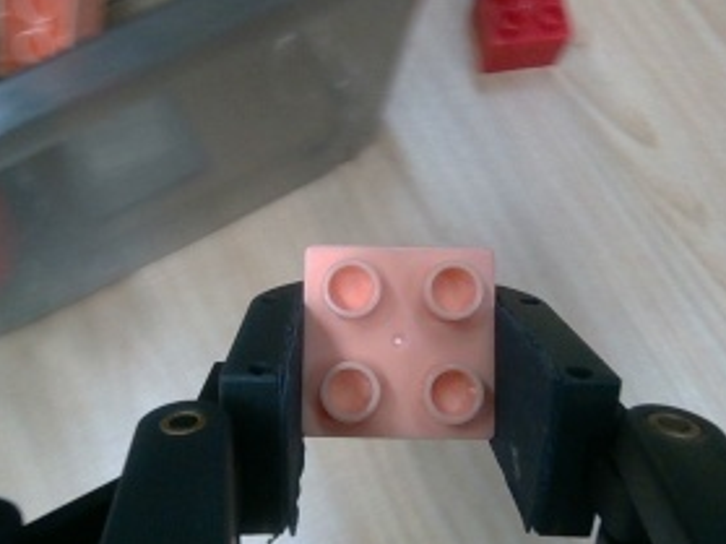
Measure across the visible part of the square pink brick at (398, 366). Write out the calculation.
Physical span ≈ 3.4 cm
Edge pixels: (398, 248), (398, 435)
Apparent span = 435 - 248 = 187 px
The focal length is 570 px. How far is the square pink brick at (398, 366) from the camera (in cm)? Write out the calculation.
Distance from the camera = focal length * physical span / apparent span = 570 * 3.4 / 187 = 10.4 cm
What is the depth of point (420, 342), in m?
0.102
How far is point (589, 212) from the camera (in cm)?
22.3
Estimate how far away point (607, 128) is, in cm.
22.9
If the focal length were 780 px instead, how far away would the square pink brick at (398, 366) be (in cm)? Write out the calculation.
Distance from the camera = focal length * physical span / apparent span = 780 * 3.4 / 187 = 14.2 cm
